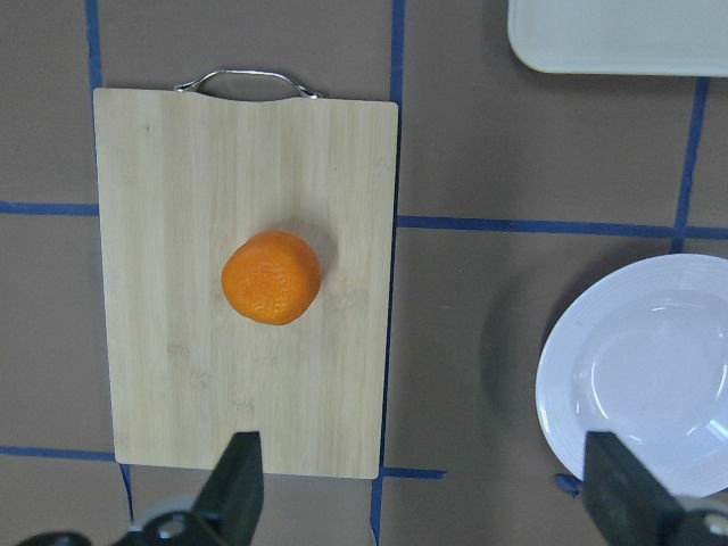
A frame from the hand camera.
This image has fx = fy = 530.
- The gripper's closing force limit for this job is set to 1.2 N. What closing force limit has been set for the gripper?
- The gripper's closing force limit is set to 1.2 N.
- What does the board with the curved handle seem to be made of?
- Light wood, possibly bamboo
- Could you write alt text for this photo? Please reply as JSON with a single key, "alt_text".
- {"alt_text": "Top-down view of an orange fruit on a light wooden cutting board, with a round white plate to the right and dark gripper fingers at the bottom edge."}
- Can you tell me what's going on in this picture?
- A dark gripper hovers over a brown surface marked with blue tape lines, where an orange fruit rests on a wooden board near a white plate and part of a white tray-like item.
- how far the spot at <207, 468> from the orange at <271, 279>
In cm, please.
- 22.0 cm
